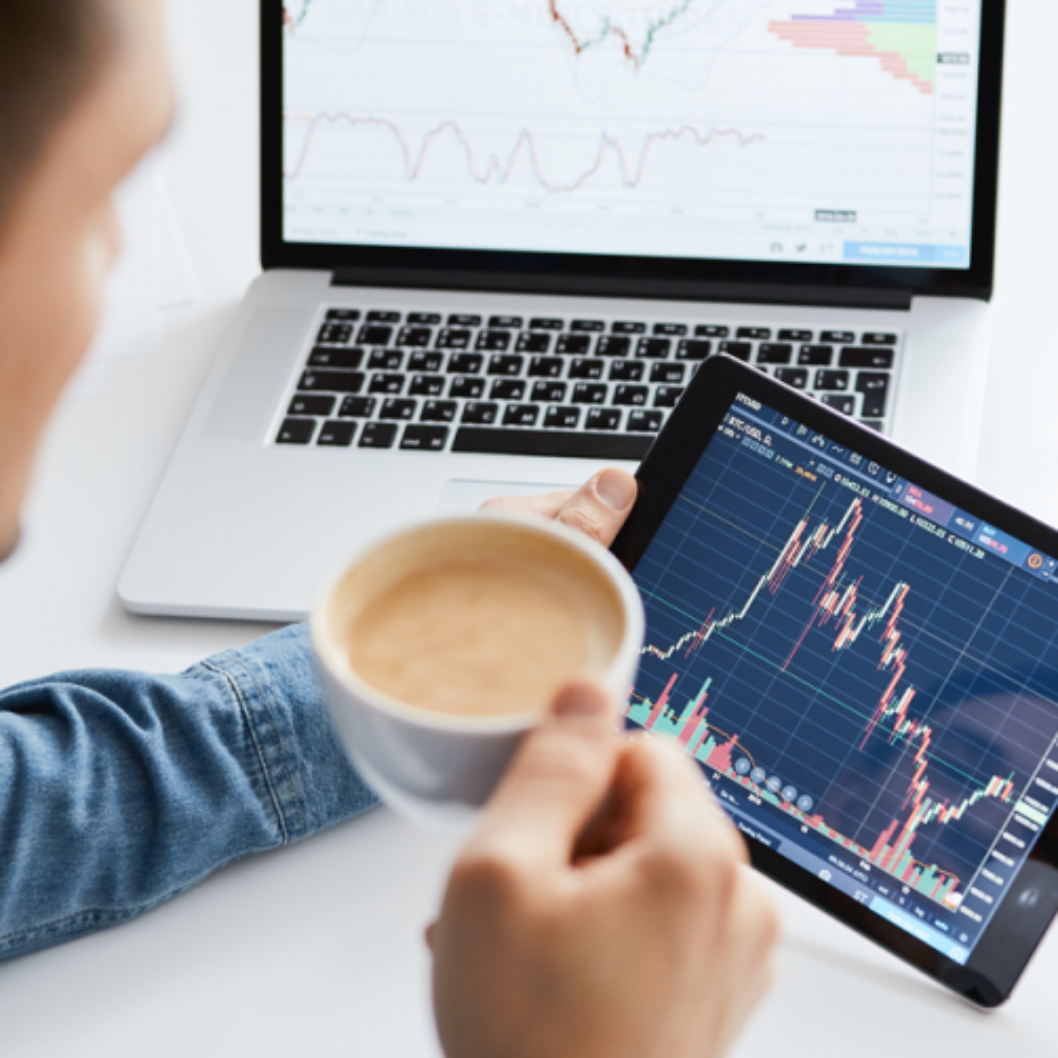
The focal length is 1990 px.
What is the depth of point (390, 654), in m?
0.538
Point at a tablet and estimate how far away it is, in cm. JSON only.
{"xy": [892, 673], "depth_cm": 66.9}
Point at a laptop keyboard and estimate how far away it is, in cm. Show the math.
Position in the image: (549, 380)
Opposite edges: (291, 393), (890, 367)
Apparent span = √((890 - 291)² + (393 - 367)²) = 600 px
Physical span ≈ 26.2 cm
Depth = focal length · physical span / apparent span = 1990 · 26.2 / 600 = 86.9 cm
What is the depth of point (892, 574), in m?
0.676
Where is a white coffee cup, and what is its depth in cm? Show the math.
Position in the image: (475, 652)
Opposite edges: (344, 740), (605, 551)
Apparent span = √((605 - 344)² + (740 - 551)²) = 322 px
Physical span ≈ 8.7 cm
Depth = focal length · physical span / apparent span = 1990 · 8.7 / 322 = 53.8 cm
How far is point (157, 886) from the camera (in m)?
0.669
